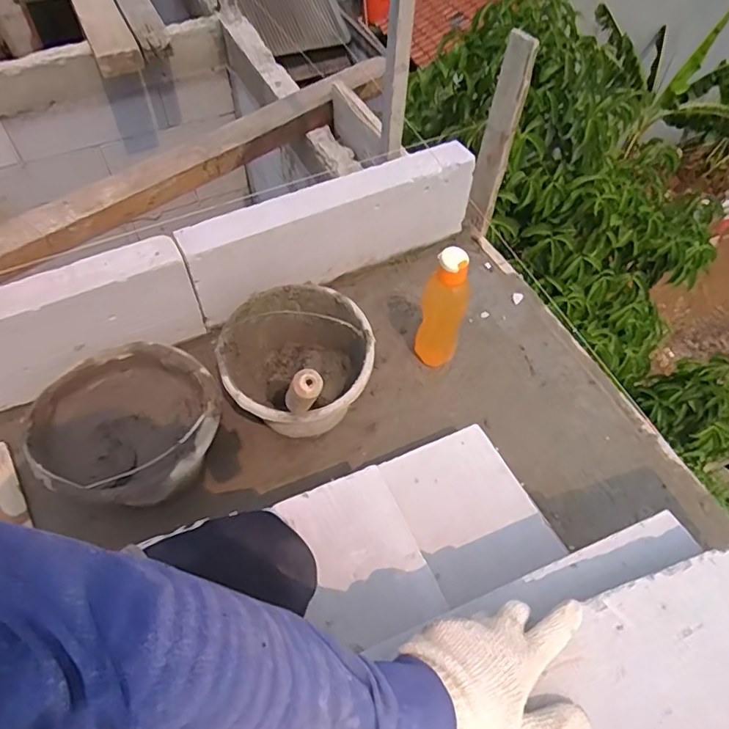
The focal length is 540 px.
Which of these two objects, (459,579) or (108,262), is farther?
(108,262)

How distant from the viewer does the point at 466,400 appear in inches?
38.97

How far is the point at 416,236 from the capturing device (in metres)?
1.140

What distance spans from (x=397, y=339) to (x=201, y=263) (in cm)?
38.4

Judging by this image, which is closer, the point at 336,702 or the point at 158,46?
the point at 336,702

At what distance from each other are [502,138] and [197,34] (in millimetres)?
1491

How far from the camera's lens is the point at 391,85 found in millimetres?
1043

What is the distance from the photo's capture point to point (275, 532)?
1.817 feet

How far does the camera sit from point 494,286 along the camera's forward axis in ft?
3.715

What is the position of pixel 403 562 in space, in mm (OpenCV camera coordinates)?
(47, 244, 668)

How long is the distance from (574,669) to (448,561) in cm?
27.9

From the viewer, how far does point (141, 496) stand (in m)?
0.723

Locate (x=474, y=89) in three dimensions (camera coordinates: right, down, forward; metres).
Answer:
(0.478, -1.198, 2.366)

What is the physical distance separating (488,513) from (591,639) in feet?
0.969

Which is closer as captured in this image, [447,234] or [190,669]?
[190,669]

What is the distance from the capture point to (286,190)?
3.329 feet

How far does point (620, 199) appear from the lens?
2.454 meters

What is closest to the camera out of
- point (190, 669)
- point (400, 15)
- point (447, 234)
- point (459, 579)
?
point (190, 669)

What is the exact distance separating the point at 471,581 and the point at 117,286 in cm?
68.1

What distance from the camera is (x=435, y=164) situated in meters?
1.043

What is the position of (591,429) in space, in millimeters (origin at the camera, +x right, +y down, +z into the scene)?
(396, 113, 946)

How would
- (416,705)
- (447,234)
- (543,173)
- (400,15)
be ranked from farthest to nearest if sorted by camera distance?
(543,173), (447,234), (400,15), (416,705)

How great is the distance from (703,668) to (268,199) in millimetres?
916
